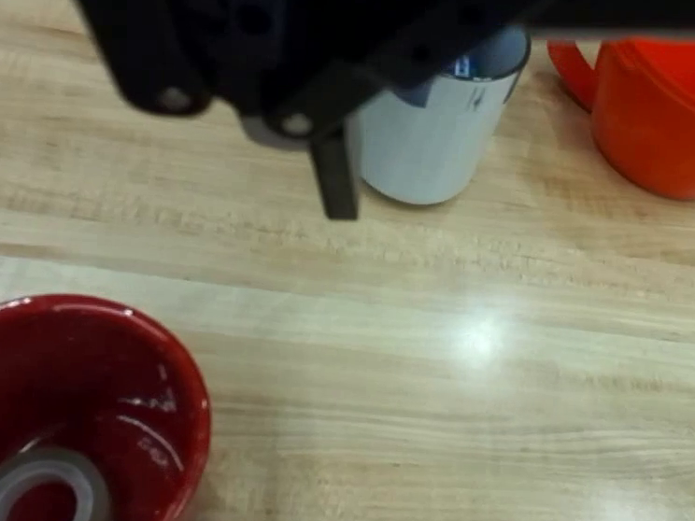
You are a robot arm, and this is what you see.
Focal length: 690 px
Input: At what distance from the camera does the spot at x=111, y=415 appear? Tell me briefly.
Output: Approximately 23.6 centimetres.
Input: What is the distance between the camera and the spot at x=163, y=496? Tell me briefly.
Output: Approximately 22.7 centimetres.
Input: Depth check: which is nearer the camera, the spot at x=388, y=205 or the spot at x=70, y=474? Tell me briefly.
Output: The spot at x=70, y=474.
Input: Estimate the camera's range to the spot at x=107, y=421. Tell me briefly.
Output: Depth: 23.5 centimetres.
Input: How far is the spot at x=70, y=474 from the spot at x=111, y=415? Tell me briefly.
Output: Approximately 2.7 centimetres.
